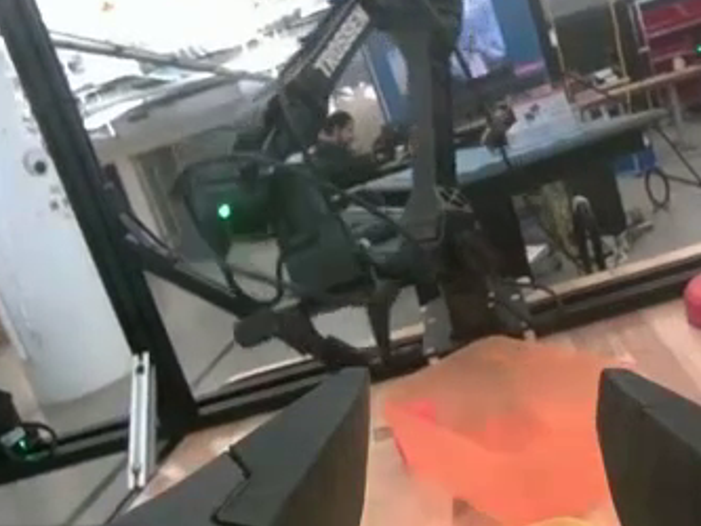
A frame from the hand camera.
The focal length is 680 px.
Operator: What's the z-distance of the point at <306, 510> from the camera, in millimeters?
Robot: 69 mm
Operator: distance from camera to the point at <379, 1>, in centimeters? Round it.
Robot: 70 cm
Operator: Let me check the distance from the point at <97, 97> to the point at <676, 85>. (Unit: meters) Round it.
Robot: 3.71 m
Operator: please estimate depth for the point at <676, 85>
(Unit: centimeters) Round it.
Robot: 420 cm
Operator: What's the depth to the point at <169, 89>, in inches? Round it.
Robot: 177 in
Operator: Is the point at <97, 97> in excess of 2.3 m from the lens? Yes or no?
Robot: Yes
